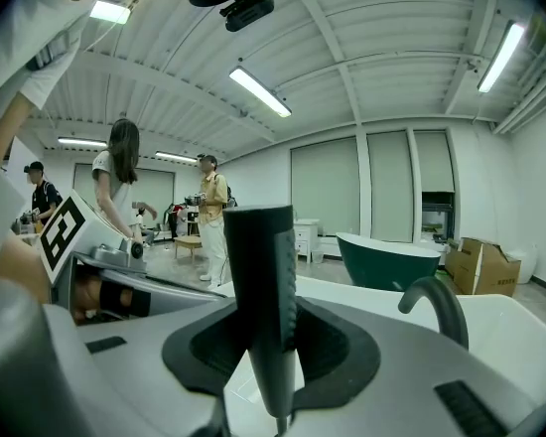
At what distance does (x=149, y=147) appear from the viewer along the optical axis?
3.324 meters

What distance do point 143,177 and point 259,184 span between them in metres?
3.998

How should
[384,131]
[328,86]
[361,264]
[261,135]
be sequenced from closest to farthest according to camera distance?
[361,264]
[328,86]
[384,131]
[261,135]

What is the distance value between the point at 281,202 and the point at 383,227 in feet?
7.602

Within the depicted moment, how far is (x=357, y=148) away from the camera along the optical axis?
8.517 feet

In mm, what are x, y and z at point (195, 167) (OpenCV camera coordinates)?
(-2938, -1938, 5142)

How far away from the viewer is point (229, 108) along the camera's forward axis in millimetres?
2251

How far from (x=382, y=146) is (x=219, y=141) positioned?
3840mm

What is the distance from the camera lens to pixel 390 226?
2.374m

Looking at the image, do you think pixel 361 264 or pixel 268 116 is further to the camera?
pixel 268 116

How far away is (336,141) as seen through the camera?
2924mm

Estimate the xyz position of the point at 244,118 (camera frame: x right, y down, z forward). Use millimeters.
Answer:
(-555, -1967, 2618)

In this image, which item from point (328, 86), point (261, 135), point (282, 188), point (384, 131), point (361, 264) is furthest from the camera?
point (282, 188)

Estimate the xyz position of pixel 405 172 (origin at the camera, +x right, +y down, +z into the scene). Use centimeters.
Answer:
(243.4, -85.6, 216.8)

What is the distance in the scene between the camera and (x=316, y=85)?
182.0 centimetres

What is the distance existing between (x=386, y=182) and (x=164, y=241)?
20.760 ft

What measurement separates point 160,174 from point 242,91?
4.310 metres

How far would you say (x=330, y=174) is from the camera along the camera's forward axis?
3045mm

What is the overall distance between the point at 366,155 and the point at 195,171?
5.468 metres

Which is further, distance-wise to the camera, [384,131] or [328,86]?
[384,131]

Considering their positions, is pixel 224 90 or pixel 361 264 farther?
pixel 224 90

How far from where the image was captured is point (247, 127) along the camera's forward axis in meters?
2.791

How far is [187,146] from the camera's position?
11.451 feet
